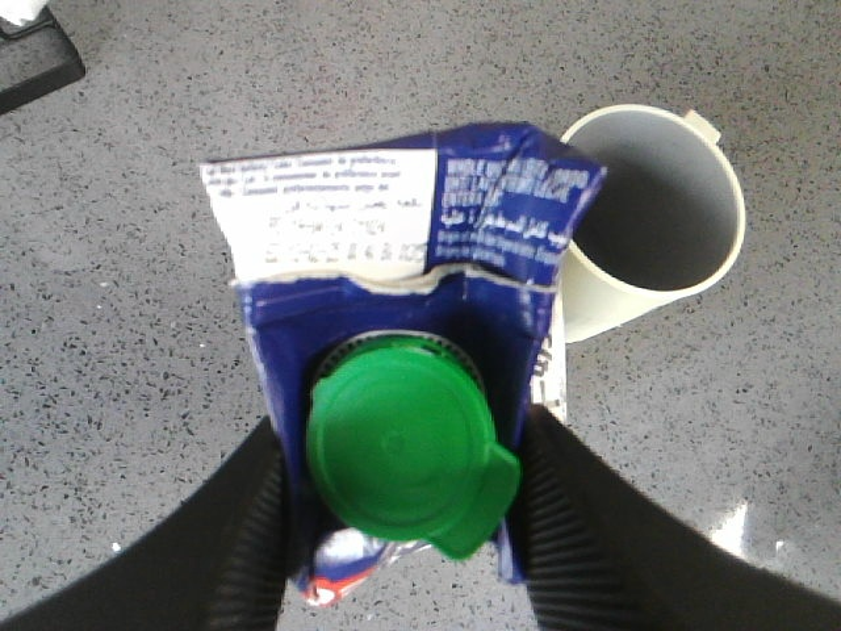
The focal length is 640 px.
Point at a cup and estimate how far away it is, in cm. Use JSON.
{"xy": [644, 230], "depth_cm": 30.8}
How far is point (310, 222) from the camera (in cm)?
9.7
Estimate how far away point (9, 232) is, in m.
0.30
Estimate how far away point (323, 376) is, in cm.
10.4
